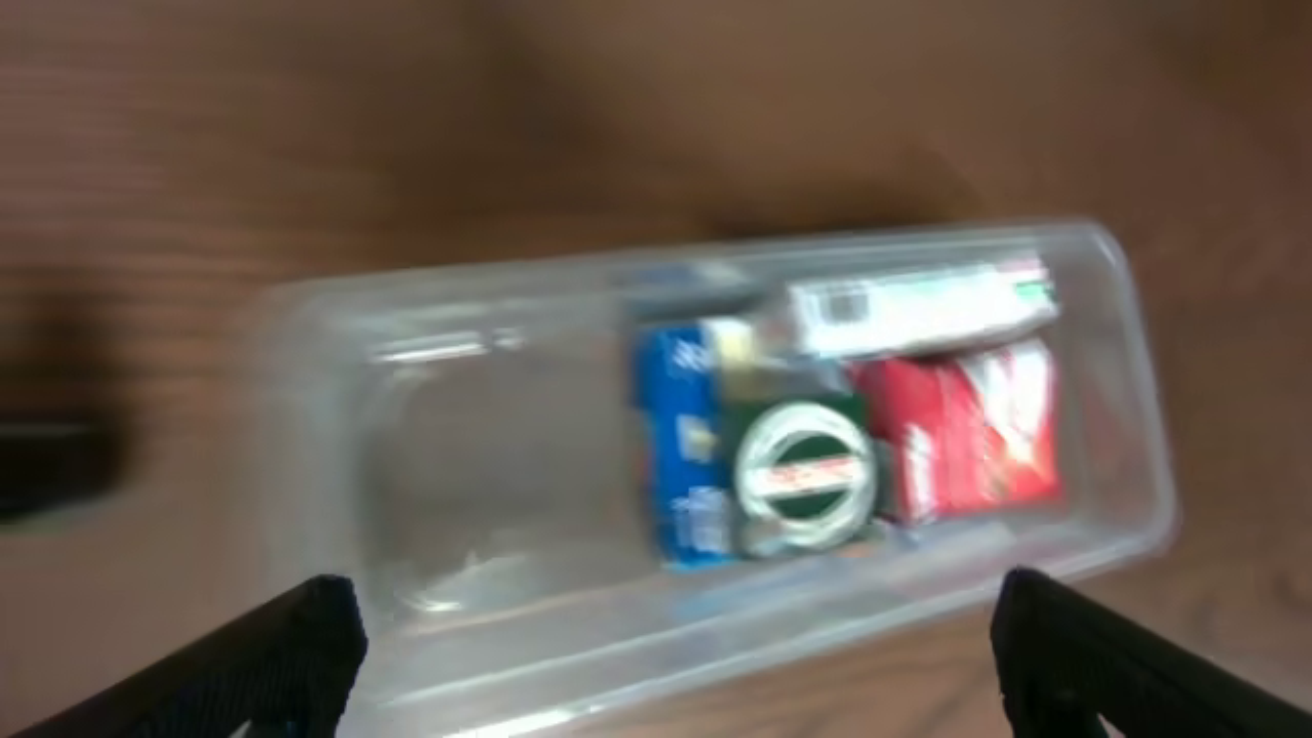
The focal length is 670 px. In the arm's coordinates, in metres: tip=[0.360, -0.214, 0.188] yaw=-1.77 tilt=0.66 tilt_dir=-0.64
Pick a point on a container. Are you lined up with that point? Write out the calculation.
Container: pixel (308, 411)
Where the gripper would land if it went straight down: (511, 509)
Gap right in the image ~ -0.081 m
Gap up in the image ~ 0.039 m
Image right, in the arm's axes = (cos(yaw), sin(yaw)) = (cos(-1.77), sin(-1.77)) = (-0.198, -0.980)
Image up, in the arm's axes = (-sin(yaw), cos(yaw)) = (0.980, -0.198)
Move = gap right * image right + gap up * image up = -0.081 * (-0.198, -0.980) + 0.039 * (0.980, -0.198) = (0.054, 0.072) m
Target = tip + move = (0.360, -0.214) + (0.054, 0.072) = (0.414, -0.142) m
Length of the move = sqrt(0.054**2 + 0.072**2) = 0.090 m
Lined up (within 0.02 m)? 0.090 >= 0.02, so no
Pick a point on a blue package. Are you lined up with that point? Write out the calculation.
Blue package: pixel (673, 443)
Where the gripper would land if it went straight down: (511, 509)
Gap right in the image ~ 0.061 m
Gap up in the image ~ 0.028 m
Image right, in the arm's axes = (cos(yaw), sin(yaw)) = (cos(-1.77), sin(-1.77)) = (-0.198, -0.980)
Image up, in the arm's axes = (-sin(yaw), cos(yaw)) = (0.980, -0.198)
Move = gap right * image right + gap up * image up = 0.061 * (-0.198, -0.980) + 0.028 * (0.980, -0.198) = (0.015, -0.065) m
Target = tip + move = (0.360, -0.214) + (0.015, -0.065) = (0.375, -0.279) m
Length of the move = sqrt(0.015**2 + (-0.065)**2) = 0.067 m
Lined up (within 0.02 m)? 0.067 >= 0.02, so no
